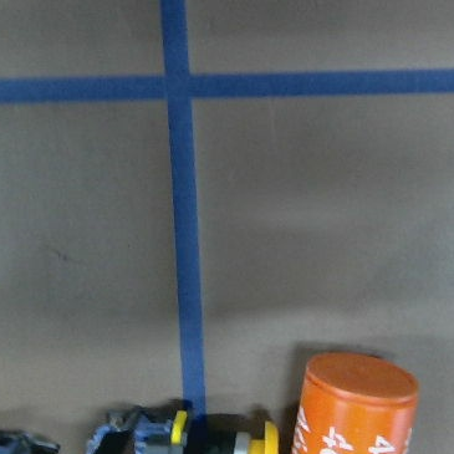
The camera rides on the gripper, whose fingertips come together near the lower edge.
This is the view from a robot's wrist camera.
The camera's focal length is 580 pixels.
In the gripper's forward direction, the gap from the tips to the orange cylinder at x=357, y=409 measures 5.4 cm.
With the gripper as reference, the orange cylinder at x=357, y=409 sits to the right.
